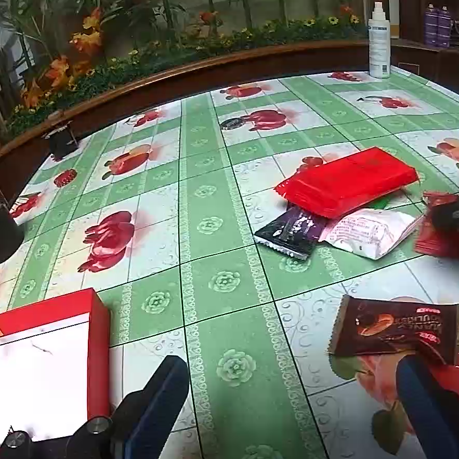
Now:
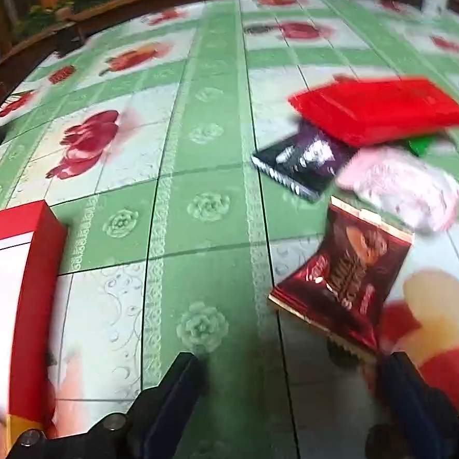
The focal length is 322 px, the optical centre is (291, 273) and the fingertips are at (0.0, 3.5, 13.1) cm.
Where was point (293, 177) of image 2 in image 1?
[286, 245]
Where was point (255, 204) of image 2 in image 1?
[259, 275]
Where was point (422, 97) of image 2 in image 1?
[377, 167]
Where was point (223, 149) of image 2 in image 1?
[226, 236]
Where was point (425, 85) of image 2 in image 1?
[378, 153]
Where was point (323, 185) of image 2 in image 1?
[310, 248]
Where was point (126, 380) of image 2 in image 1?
[182, 414]
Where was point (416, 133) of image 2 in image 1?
[376, 196]
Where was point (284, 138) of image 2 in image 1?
[274, 220]
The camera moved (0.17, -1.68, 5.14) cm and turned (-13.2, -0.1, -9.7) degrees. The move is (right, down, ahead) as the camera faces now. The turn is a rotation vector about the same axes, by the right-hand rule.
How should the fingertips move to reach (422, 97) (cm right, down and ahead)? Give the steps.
In image 1: (377, 167)
Lens distortion: too large to triangulate
Depth ≈ 17.0 cm
Right of the camera ≈ 8.3 cm
Down from the camera ≈ -11.1 cm
Offset = (right, down, depth) - fingertips = (8.3, -11.1, 17.0) - (0.0, 3.5, 13.1) = (8.3, -14.6, 3.9) cm
If I closed now, would that point be between the fingertips? no
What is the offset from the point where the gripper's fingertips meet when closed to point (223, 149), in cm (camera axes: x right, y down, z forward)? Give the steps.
In image 1: (226, 236)
Lens distortion: too large to triangulate
Depth ≈ 18.8 cm
Right of the camera ≈ -4.3 cm
Down from the camera ≈ -7.7 cm
Offset = (right, down, depth) - fingertips = (-4.3, -7.7, 18.8) - (0.0, 3.5, 13.1) = (-4.3, -11.2, 5.7) cm
If I closed now, would that point be between the fingertips? no
